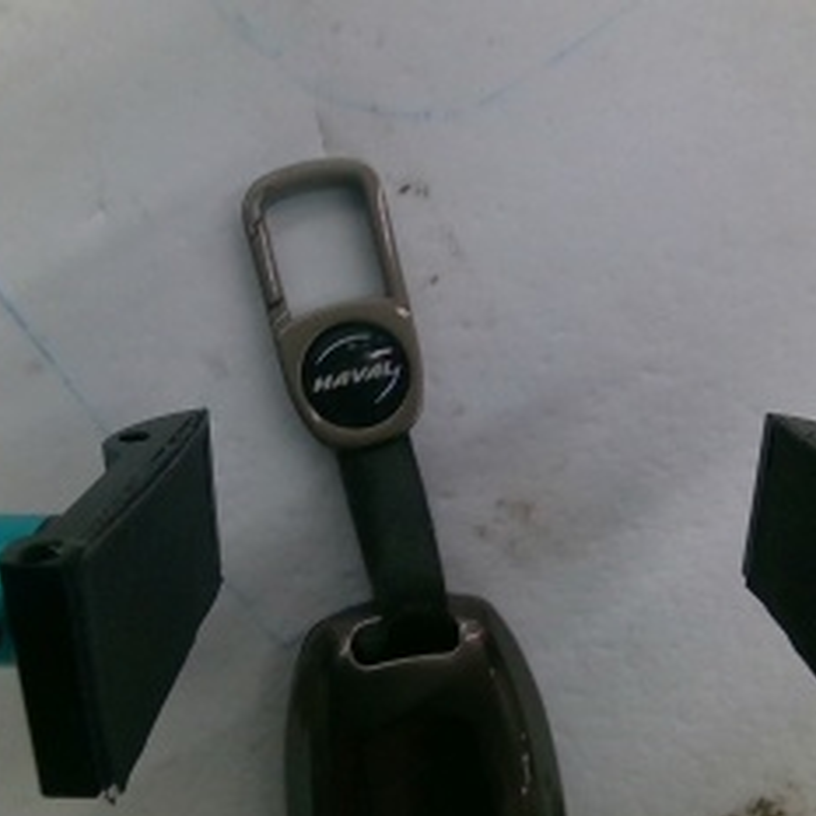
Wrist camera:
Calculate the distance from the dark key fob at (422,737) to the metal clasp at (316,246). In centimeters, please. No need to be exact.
About 7 centimeters
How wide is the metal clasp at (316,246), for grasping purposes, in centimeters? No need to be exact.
About 2 centimeters
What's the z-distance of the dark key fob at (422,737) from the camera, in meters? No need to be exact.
About 0.11 meters
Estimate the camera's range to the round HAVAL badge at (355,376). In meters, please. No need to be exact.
About 0.11 meters
